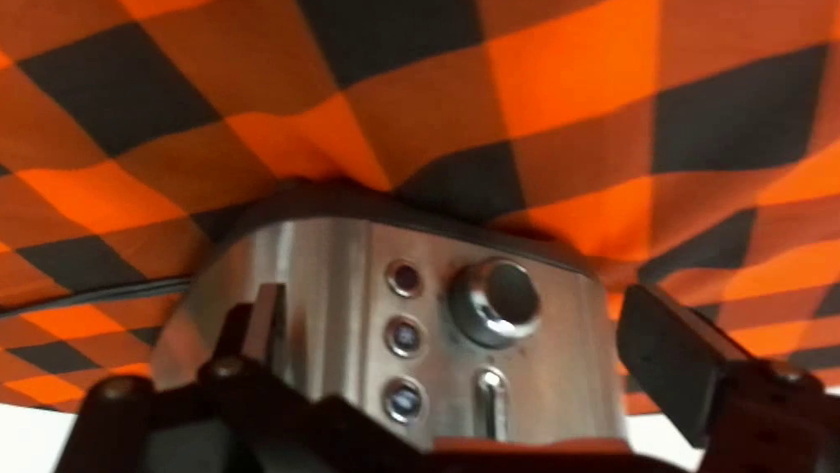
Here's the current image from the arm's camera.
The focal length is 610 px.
Q1. What's the camera depth reading for the dark round knob at pixel [495, 303]? Round it.
A1. Maybe 17 cm.

